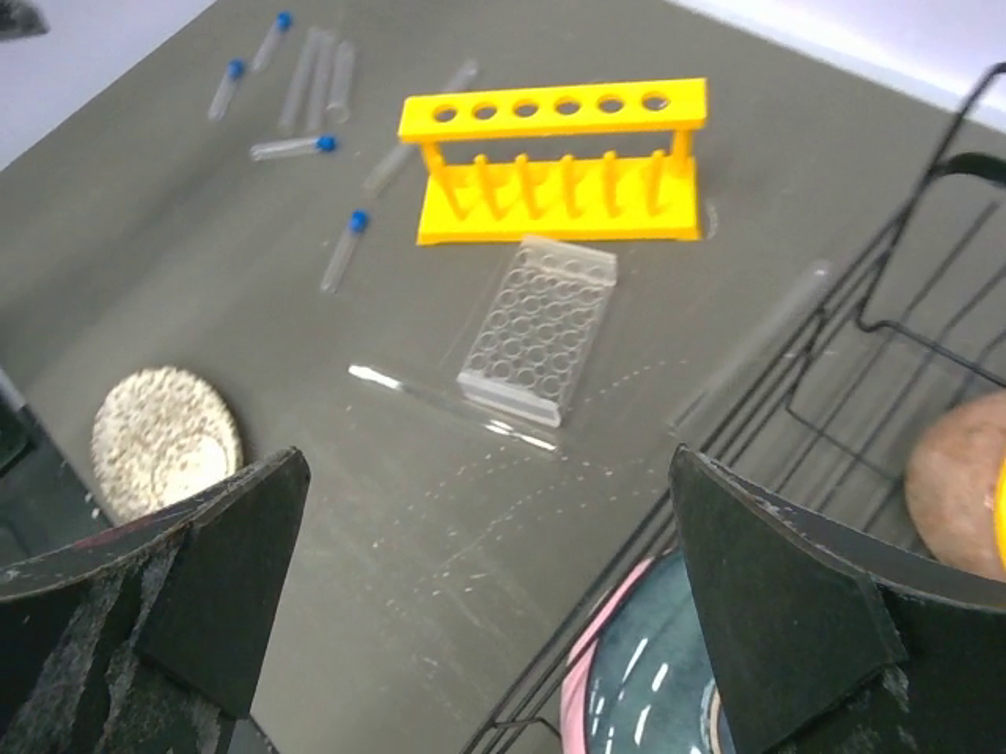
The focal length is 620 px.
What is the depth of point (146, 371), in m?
0.526
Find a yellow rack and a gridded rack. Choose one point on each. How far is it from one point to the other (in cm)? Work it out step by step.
Yellow rack: pixel (613, 197), depth: about 48.1 cm
Gridded rack: pixel (903, 338), depth: about 43.6 cm
Gap in the image plane: about 22.9 cm
Depth gap = 48.1 - 43.6 = 4.5 cm
Total distance = sqrt(gap in the image plane^2 + depth gap^2) = sqrt(22.9^2 + 4.5^2) = 23.3 cm
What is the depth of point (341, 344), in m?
0.514
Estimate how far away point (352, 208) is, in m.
0.573
